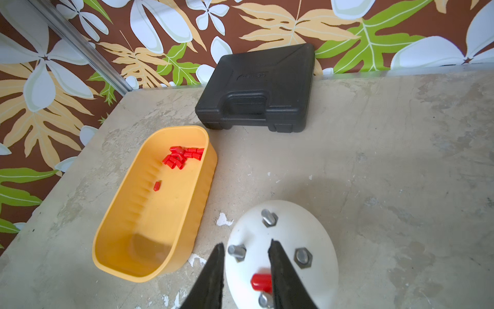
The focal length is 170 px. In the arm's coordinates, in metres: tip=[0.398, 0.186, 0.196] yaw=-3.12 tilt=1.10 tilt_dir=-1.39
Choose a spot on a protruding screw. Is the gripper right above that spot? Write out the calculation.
Protruding screw: at (270, 218)
Where the gripper would land: (286, 272)
Gap right in the picture ≈ 0.003 m
Gap up in the picture ≈ 0.035 m
Picture right, in the arm's axes = (cos(yaw), sin(yaw)) = (cos(-3.12), sin(-3.12)) = (-1.000, -0.022)
Picture up, in the arm's axes = (-sin(yaw), cos(yaw)) = (0.022, -1.000)
Move = gap right × picture right + gap up × picture up = 0.003 × (-1.000, -0.022) + 0.035 × (0.022, -1.000) = (-0.002, -0.035) m
Goal = tip + move = (0.398, 0.186) + (-0.002, -0.035) = (0.396, 0.151) m
Length of the move = √((-0.002)² + (-0.035)²) = 0.035 m
Lined up (within 0.02 m)? 0.035 ≥ 0.02, so no
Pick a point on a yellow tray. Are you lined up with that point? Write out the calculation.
Yellow tray: at (144, 238)
Where the gripper would land: (286, 272)
Gap right in the picture ≈ -0.256 m
Gap up in the picture ≈ 0.050 m
Picture right, in the arm's axes = (cos(yaw), sin(yaw)) = (cos(-3.12), sin(-3.12)) = (-1.000, -0.022)
Picture up, in the arm's axes = (-sin(yaw), cos(yaw)) = (0.022, -1.000)
Move = gap right × picture right + gap up × picture up = -0.256 × (-1.000, -0.022) + 0.050 × (0.022, -1.000) = (0.257, -0.044) m
Goal = tip + move = (0.398, 0.186) + (0.257, -0.044) = (0.655, 0.142) m
Length of the move = √(0.257² + (-0.044)²) = 0.261 m
Lined up (within 0.02 m)? 0.261 ≥ 0.02, so no
